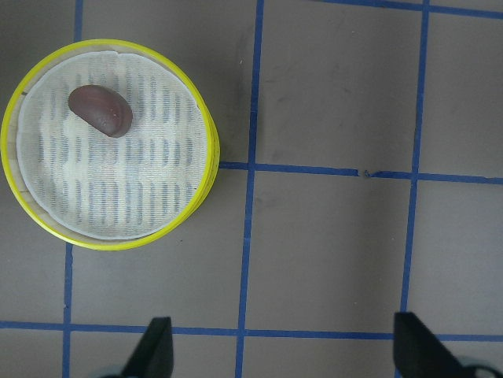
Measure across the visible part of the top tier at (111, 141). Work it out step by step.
Physical span ≈ 21.6 cm
Opposite edges: (16, 197), (197, 92)
Apparent span = √((197 - 16)² + (197 - 92)²) = 209 px
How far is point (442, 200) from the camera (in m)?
0.533
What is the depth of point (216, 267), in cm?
51.8
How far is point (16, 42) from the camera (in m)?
0.481
